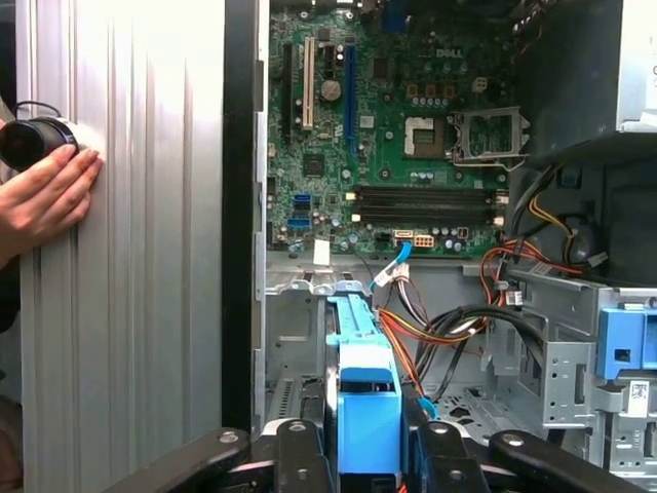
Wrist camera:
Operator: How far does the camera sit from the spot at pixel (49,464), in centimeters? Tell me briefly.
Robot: 42.8 cm or so.
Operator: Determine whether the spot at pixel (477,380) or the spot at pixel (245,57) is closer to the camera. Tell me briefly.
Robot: The spot at pixel (245,57) is nearer.
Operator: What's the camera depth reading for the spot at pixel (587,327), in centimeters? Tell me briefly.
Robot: 28.1 cm from the camera.
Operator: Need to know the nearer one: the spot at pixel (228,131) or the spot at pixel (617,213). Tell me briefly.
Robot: The spot at pixel (228,131) is in front.
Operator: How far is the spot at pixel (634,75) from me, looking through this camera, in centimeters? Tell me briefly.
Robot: About 26.6 cm from the camera.
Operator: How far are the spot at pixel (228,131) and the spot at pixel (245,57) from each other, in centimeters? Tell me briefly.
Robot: Best guess: 4.7 cm.
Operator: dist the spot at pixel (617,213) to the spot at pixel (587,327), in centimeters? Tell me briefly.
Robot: It comes to 18.4 cm.
